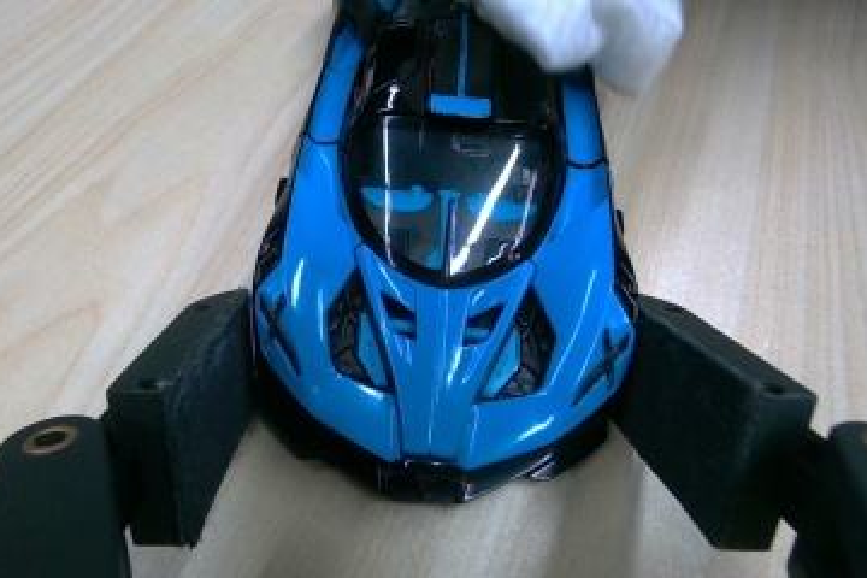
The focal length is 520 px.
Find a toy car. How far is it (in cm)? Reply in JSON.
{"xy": [444, 290], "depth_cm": 8.0}
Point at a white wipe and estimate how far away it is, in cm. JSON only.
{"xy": [610, 34], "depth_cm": 9.5}
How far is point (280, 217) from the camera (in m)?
0.088
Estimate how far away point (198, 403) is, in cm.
6.8
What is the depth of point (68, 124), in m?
0.144
